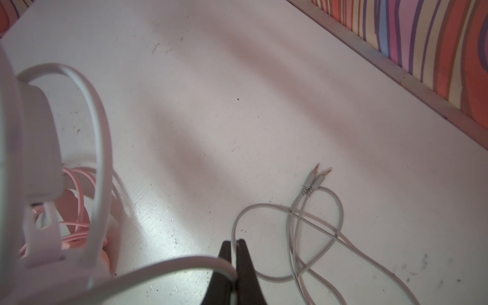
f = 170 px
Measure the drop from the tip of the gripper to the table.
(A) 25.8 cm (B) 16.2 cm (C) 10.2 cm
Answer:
B
